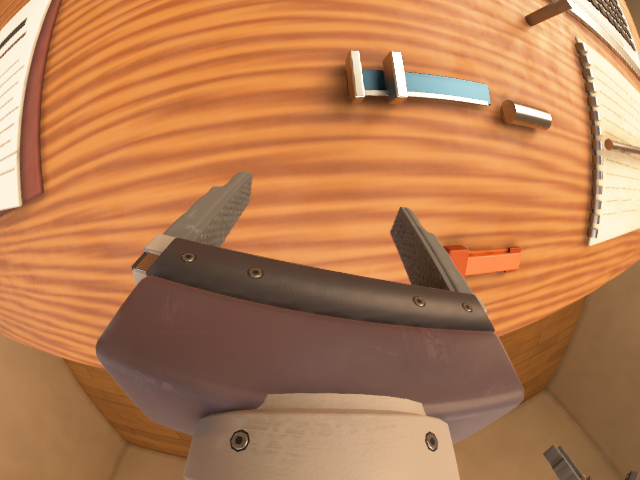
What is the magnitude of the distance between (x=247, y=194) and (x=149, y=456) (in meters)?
3.059

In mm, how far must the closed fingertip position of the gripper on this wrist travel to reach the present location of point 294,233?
84

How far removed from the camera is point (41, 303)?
262 millimetres

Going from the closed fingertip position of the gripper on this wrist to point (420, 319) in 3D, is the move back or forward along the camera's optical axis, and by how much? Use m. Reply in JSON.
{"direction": "back", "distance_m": 0.117}

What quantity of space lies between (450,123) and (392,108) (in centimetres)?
7.2

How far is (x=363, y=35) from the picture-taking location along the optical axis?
205 mm

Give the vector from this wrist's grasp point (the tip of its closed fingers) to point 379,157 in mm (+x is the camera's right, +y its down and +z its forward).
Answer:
(57, -57, 60)

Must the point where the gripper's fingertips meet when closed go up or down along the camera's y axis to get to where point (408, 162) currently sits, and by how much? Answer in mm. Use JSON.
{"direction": "up", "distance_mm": 55}

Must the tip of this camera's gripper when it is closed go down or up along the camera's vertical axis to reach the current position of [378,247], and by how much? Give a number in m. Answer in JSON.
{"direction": "down", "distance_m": 0.035}

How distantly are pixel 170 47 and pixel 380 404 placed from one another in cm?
34.1

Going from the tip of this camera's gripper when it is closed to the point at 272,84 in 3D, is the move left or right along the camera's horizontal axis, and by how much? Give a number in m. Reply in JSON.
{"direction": "left", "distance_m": 0.051}

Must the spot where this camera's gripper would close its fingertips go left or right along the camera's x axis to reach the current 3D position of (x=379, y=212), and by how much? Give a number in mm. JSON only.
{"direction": "right", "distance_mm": 59}

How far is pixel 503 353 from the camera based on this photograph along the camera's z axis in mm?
58

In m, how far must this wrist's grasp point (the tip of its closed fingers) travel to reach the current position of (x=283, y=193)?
0.078

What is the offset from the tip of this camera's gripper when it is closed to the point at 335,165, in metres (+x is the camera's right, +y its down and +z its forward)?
(0.012, -0.047, 0.060)

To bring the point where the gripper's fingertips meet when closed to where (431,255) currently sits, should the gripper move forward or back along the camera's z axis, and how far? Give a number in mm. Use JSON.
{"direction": "back", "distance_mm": 57}

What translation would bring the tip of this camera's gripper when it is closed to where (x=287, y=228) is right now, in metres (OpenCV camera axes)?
(-0.037, 0.015, 0.074)

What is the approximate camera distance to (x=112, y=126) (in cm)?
20.8

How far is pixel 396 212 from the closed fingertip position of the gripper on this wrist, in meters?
0.109

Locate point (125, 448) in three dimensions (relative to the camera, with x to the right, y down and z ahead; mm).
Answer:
(-2074, 2223, 1445)
